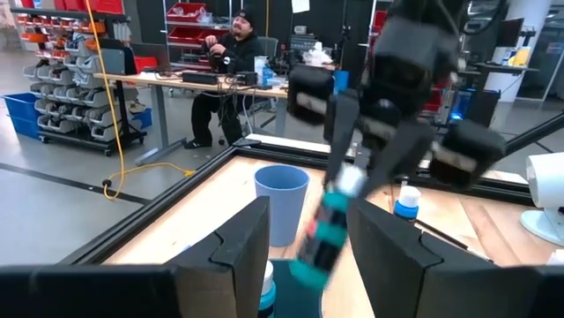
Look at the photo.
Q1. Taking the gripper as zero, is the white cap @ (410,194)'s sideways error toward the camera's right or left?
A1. right

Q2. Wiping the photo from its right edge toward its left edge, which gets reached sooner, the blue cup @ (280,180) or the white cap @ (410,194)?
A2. the white cap

